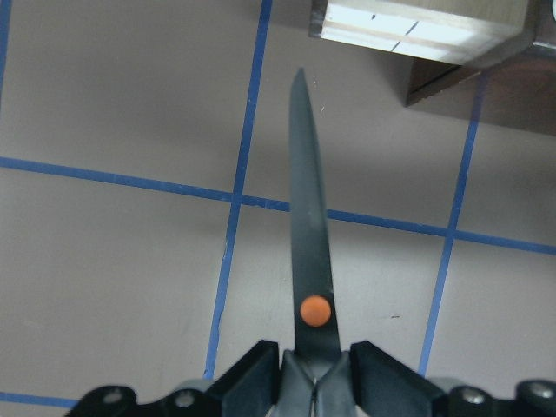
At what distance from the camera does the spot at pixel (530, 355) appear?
47.5 centimeters, roughly.
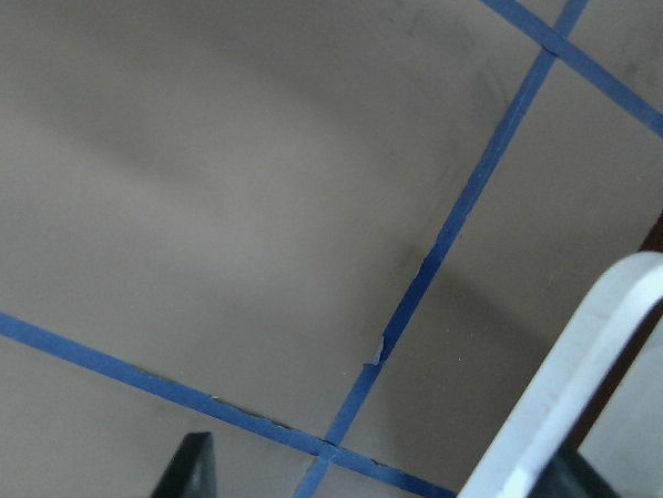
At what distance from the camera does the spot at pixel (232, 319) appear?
25.5 centimeters, roughly.
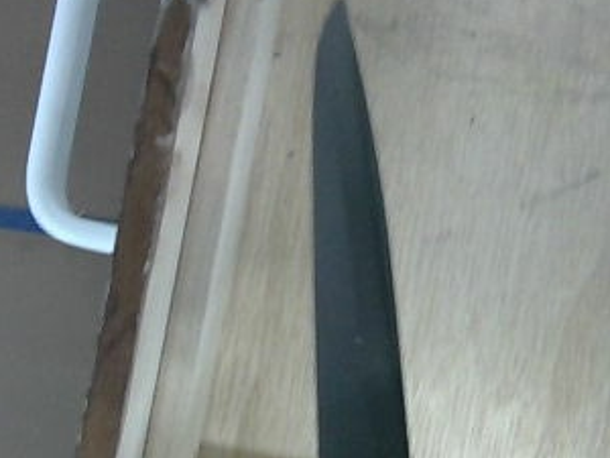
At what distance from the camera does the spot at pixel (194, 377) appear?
26.3 centimeters, roughly.
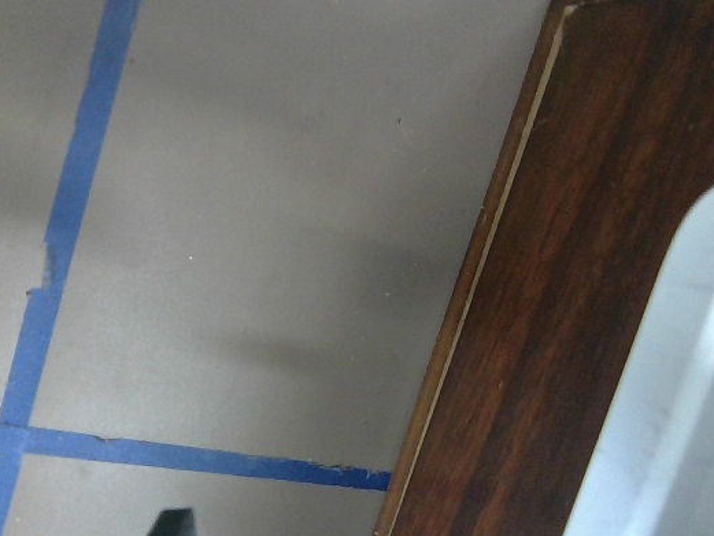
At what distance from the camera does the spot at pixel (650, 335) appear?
12.4 centimeters, roughly.
